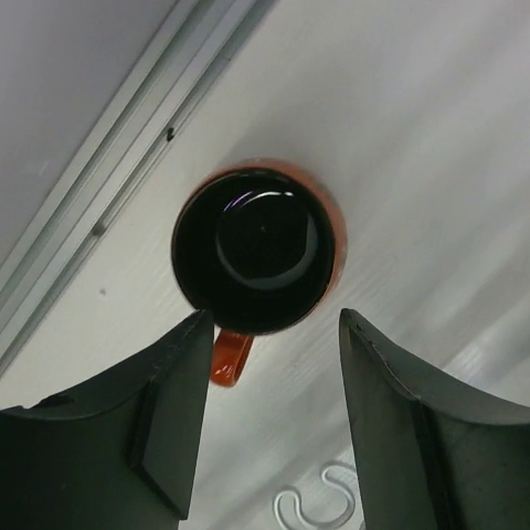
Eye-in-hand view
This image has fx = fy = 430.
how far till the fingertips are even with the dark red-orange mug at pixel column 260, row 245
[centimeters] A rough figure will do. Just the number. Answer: 7
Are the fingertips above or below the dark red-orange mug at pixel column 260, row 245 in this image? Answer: below
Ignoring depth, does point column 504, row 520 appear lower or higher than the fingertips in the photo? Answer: lower
